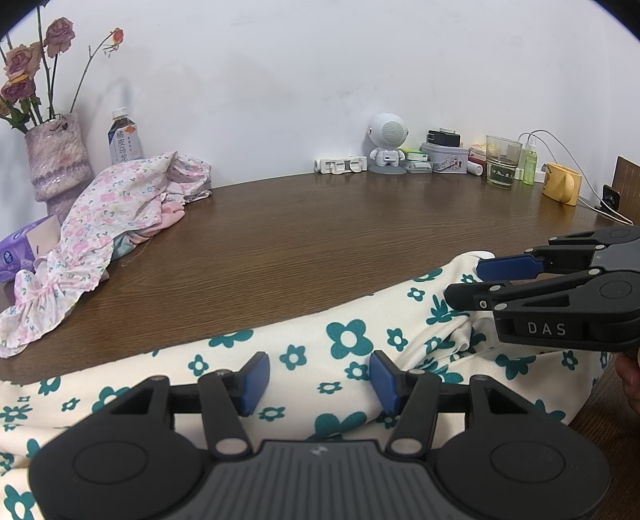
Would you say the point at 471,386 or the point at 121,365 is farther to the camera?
the point at 121,365

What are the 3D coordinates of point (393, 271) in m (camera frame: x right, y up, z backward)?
(0.065, 0.018, -0.265)

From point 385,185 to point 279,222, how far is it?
0.798 feet

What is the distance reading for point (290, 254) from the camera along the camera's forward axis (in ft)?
0.978

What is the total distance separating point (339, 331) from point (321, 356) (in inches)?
0.79

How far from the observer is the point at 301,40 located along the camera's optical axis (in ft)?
1.460

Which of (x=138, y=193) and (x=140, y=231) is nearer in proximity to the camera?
(x=140, y=231)

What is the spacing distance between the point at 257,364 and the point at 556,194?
27.50 inches

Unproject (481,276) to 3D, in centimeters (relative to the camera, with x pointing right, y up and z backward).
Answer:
(12.8, 1.1, -21.4)

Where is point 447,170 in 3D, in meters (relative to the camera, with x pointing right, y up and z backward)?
(0.290, 0.277, -0.603)

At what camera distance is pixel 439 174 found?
1.943 ft

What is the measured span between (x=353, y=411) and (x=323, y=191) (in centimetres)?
40.9

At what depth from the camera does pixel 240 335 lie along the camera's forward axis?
0.177 meters

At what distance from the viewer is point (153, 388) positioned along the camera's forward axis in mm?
82

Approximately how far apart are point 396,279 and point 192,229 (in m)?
0.280

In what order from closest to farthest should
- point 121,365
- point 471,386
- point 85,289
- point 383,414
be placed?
point 471,386
point 383,414
point 121,365
point 85,289

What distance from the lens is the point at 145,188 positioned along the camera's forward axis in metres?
0.390

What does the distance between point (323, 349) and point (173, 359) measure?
91 millimetres

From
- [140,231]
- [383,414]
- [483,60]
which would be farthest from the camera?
[483,60]

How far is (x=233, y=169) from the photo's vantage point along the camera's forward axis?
1.846ft

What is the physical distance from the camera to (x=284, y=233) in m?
0.342

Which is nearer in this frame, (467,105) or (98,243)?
(98,243)

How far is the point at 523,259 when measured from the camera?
177 mm
